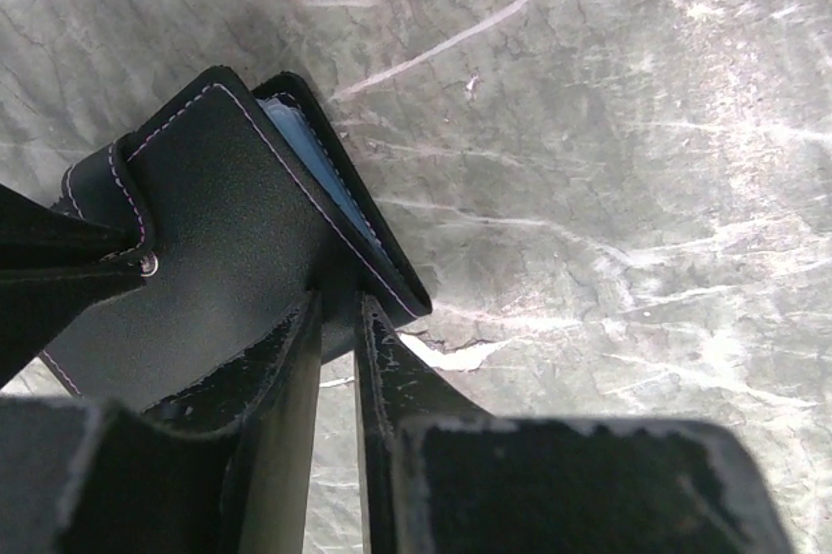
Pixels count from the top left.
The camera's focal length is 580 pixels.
Exercise: find the lateral displacement from the fingertips to the card holder at (231, 189). Give it in m.
Answer: Left: 0.025 m.
Along the approach vector, what's the offset from the TCP to the card holder at (231, 189)? Give it in m.
Answer: 0.014 m.
